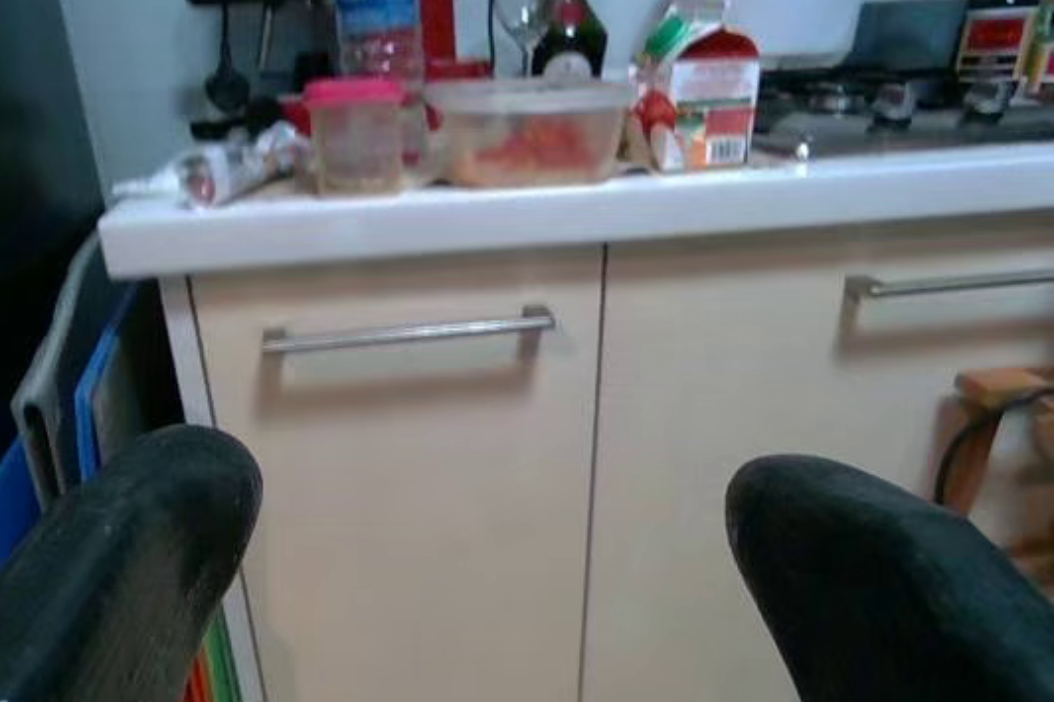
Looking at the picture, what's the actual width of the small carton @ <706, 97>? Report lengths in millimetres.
about 79 mm
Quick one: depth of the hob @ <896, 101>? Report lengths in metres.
about 0.605 m
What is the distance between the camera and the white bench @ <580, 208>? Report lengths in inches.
about 20.9 in
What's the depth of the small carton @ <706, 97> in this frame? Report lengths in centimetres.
about 54.2 cm
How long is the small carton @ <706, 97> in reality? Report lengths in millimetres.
about 114 mm
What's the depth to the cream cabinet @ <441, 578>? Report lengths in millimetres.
about 664 mm
